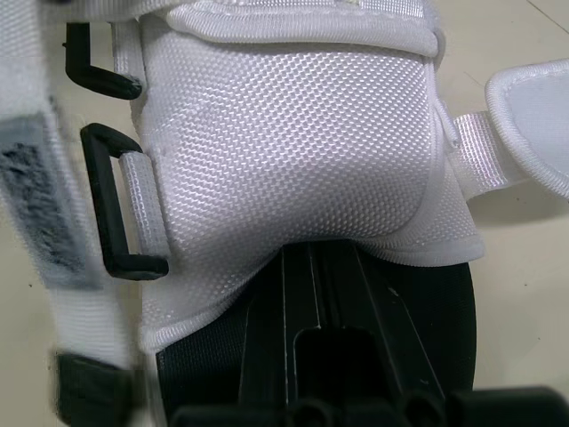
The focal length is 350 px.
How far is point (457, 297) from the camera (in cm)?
8.8
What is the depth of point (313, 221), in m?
0.07
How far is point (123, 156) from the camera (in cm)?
6.7
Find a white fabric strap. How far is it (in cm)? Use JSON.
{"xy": [484, 168], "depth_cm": 9.4}
